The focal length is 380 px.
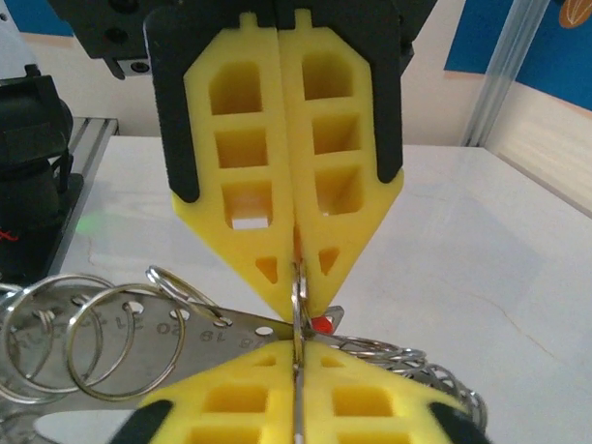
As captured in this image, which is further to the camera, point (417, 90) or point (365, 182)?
point (417, 90)

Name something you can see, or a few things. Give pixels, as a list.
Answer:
- flat metal strip (233,332)

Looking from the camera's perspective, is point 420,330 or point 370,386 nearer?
point 370,386

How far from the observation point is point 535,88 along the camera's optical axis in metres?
0.703

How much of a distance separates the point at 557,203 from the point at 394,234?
33.0 cm

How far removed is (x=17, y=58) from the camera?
298mm

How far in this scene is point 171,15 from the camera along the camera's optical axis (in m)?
0.076

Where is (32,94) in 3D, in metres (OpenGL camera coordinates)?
(-0.216, 0.105, -0.308)

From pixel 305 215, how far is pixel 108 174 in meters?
0.481

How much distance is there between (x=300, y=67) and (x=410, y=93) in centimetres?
74.3

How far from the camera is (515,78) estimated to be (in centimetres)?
74.6

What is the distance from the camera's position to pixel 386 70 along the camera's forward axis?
8.2cm

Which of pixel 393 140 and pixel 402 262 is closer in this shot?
pixel 393 140

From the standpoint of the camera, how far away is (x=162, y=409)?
61mm

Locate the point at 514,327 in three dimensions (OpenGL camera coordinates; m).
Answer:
(0.206, -0.100, -0.356)

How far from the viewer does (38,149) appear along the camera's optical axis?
0.322m

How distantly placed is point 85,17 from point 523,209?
2.022 ft

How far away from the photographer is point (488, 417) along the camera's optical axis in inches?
10.85
